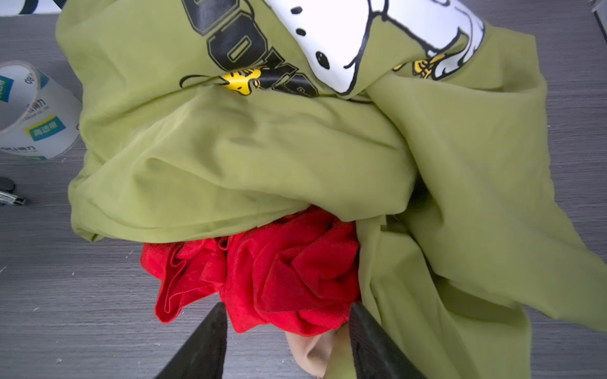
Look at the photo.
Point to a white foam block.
Not in this picture.
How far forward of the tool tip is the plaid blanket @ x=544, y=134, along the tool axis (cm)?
No plaid blanket in view.
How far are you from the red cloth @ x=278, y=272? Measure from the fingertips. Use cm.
3.3 cm.
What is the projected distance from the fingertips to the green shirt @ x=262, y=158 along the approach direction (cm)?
6.0 cm.
